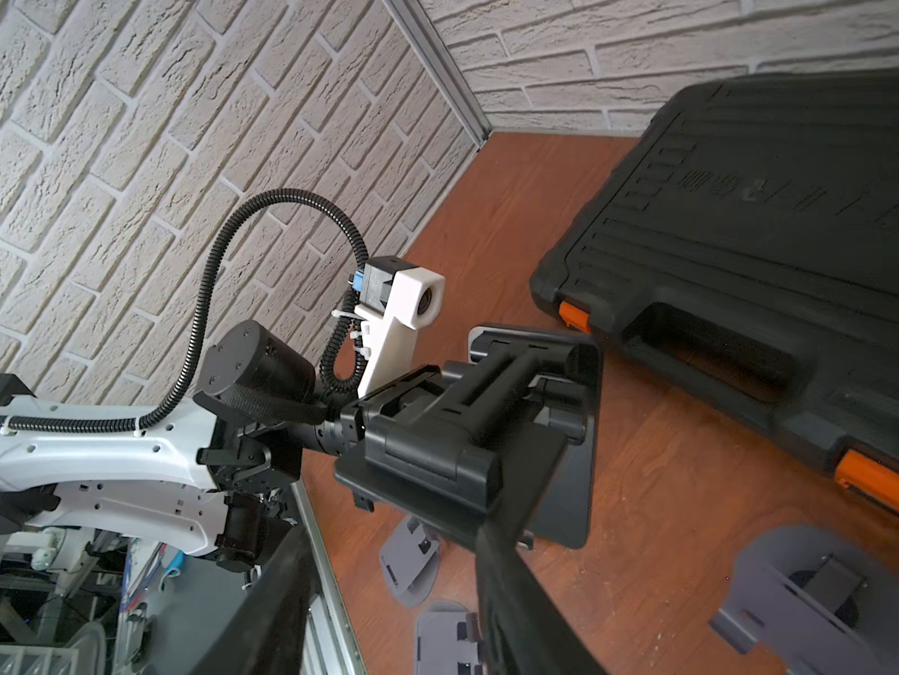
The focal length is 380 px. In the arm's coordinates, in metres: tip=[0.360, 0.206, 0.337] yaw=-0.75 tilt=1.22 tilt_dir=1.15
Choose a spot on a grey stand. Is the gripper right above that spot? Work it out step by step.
Grey stand: pixel (809, 606)
Spot straight below the gripper: (671, 607)
Gap right in the image: about 0.078 m
Gap up in the image: about -0.003 m
Image right, in the arm's axes = (cos(yaw), sin(yaw)) = (cos(-0.75), sin(-0.75)) = (0.732, -0.682)
Image up, in the arm's axes = (-sin(yaw), cos(yaw)) = (0.682, 0.732)
Move = gap right * image right + gap up * image up = 0.078 * (0.732, -0.682) + (-0.003) * (0.682, 0.732) = (0.055, -0.055) m
Goal = tip + move = (0.360, 0.206) + (0.055, -0.055) = (0.415, 0.151) m
Distance to move = sqrt(0.055^2 + (-0.055)^2) = 0.078 m
Lined up (within 0.02 m)? 0.078 >= 0.02, so no
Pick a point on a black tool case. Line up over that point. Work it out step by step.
Black tool case: pixel (753, 256)
Spot straight below the gripper: (671, 607)
Gap right in the image: about 0.143 m
Gap up in the image: about 0.202 m
Image right, in the arm's axes = (cos(yaw), sin(yaw)) = (cos(-0.75), sin(-0.75)) = (0.732, -0.682)
Image up, in the arm's axes = (-sin(yaw), cos(yaw)) = (0.682, 0.732)
Move = gap right * image right + gap up * image up = 0.143 * (0.732, -0.682) + 0.202 * (0.682, 0.732) = (0.242, 0.050) m
Goal = tip + move = (0.360, 0.206) + (0.242, 0.050) = (0.602, 0.256) m
Distance to move = sqrt(0.242^2 + 0.050^2) = 0.247 m
Lined up already (within 0.02 m)? 0.247 >= 0.02, so no
